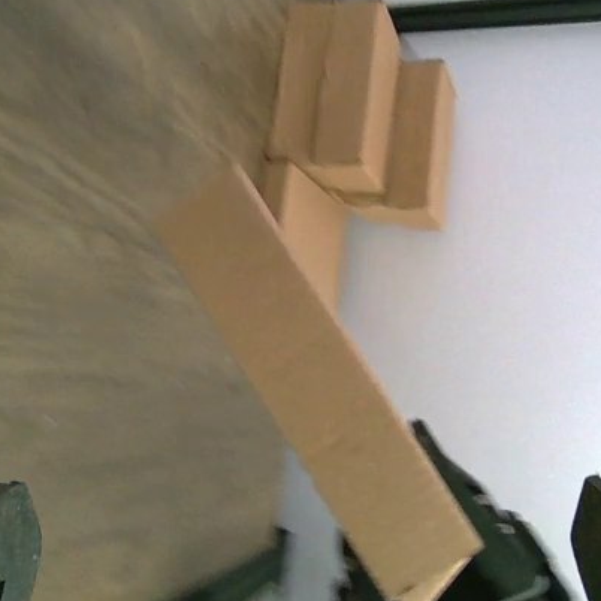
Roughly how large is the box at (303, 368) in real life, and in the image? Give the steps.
Real size ≈ 13.4 cm
Edge pixels: (193, 196), (444, 587)
Apparent size = √((444 − 193)² + (587 − 196)²) = 465 px
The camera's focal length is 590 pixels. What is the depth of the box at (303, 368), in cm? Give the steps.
Depth = focal length × real size / apparent size = 590 × 13.4 / 465 = 17.0 cm
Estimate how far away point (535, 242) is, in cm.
73.7
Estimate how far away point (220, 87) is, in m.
0.53
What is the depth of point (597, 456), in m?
0.68
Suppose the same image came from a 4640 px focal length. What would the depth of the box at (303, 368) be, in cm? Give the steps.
Depth = focal length × real size / apparent size = 4640 × 13.4 / 465 = 133.7 cm
